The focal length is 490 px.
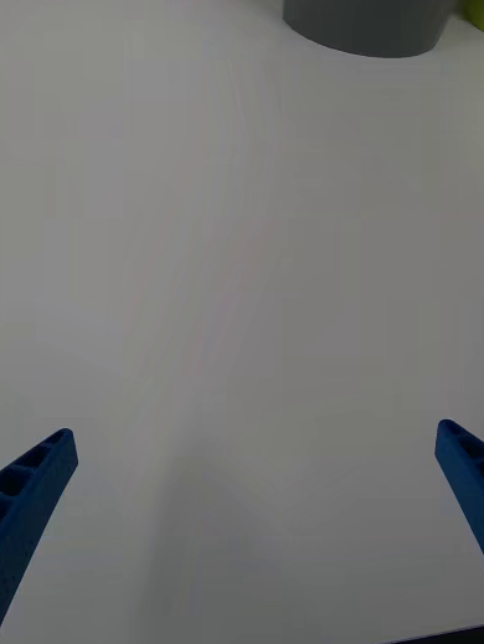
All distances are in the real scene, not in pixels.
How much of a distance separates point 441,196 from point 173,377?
210mm

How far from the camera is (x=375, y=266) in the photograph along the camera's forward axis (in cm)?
26.3

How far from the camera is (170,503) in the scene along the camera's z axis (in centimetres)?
18.3

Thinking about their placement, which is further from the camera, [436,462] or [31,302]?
[31,302]

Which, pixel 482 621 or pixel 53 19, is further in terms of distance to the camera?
pixel 53 19

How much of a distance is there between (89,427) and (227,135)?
0.722ft

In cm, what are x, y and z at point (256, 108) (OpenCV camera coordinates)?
(1.1, -15.8, 35.4)

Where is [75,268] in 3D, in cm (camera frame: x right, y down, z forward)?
(-8.4, -2.7, 24.8)

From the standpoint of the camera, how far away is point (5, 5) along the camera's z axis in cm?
42.9

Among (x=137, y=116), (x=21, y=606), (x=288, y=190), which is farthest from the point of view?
(x=137, y=116)

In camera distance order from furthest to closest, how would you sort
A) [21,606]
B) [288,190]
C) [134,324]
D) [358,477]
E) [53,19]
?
1. [53,19]
2. [288,190]
3. [134,324]
4. [358,477]
5. [21,606]

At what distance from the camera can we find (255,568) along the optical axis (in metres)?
0.172

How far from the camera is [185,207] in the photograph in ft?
0.924

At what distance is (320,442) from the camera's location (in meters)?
0.201

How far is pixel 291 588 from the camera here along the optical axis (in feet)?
0.555

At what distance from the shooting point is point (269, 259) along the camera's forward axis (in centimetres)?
26.0

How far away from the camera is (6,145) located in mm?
306

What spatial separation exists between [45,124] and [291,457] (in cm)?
27.0

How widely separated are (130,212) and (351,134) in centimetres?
17.3

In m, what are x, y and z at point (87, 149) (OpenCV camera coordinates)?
(-0.098, -0.110, 0.309)

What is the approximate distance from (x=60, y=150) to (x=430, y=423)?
0.874 ft

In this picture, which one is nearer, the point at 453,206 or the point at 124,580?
the point at 124,580

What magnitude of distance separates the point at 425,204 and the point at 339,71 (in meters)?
0.176
